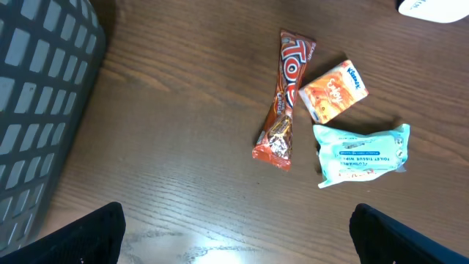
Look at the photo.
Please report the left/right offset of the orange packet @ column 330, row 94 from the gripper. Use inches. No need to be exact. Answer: right by 5 in
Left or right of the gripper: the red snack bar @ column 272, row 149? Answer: right
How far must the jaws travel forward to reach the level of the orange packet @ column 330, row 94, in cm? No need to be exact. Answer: approx. 22 cm
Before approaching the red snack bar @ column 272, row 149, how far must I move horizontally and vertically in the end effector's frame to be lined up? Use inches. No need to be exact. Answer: right by 2 in / down by 3 in
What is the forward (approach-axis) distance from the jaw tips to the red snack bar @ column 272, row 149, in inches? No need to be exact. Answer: approx. 7 in
